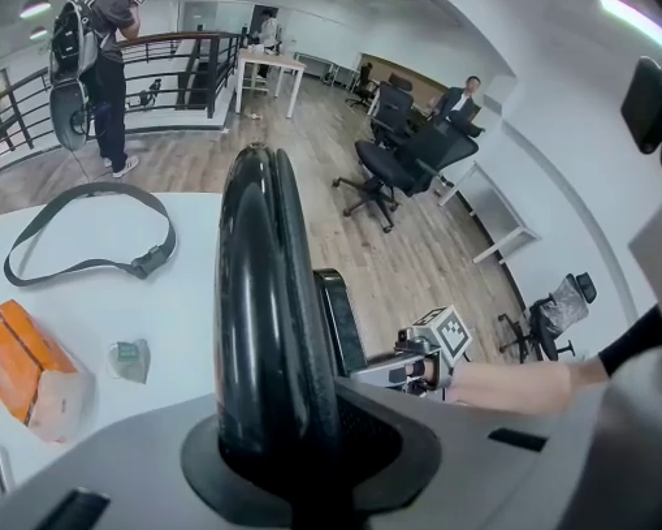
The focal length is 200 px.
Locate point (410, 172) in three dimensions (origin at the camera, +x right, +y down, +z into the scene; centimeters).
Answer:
(63.6, -73.1, 147.6)

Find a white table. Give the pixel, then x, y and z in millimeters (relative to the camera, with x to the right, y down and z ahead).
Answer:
[187, 335], at (-168, 82, 186)

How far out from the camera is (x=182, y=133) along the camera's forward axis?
5.043ft

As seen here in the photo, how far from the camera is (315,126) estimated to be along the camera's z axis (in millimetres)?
2553

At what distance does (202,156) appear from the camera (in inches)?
56.17

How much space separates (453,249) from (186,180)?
268.9 cm

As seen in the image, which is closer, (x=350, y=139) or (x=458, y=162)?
(x=350, y=139)

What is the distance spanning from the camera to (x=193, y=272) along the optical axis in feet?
0.737

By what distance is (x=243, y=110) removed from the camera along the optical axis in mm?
2221

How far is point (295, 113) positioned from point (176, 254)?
3.372 metres

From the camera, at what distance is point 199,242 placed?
9.79 inches

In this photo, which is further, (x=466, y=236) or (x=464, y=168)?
(x=464, y=168)

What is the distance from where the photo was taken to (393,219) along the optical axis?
191.2 cm

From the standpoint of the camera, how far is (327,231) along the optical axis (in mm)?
1465

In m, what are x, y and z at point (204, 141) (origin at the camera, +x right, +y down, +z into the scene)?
(-1.205, -1.273, 1.561)

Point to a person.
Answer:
[113, 11]

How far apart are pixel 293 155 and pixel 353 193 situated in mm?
734

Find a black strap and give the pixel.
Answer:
(82, 237)

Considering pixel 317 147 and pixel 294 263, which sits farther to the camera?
pixel 317 147

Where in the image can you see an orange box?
[24, 374]

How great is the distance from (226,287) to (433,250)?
2.146 metres
